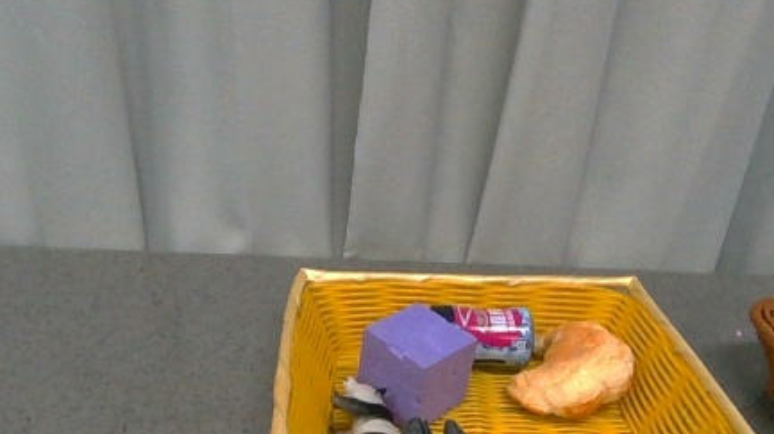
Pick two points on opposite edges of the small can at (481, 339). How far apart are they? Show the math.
Physical size ≈ 4.1 cm
Edge pixels: (481, 362), (483, 308)
Size in the image = √((483 − 481)² + (362 − 308)²) = 54 px
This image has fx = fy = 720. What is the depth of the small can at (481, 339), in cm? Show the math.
Distance from the camera = focal length × physical size ÷ size in the image = 720 × 4.1 ÷ 54 = 54.7 cm
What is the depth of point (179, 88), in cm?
63.2
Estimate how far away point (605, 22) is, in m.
0.59
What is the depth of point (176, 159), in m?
0.67
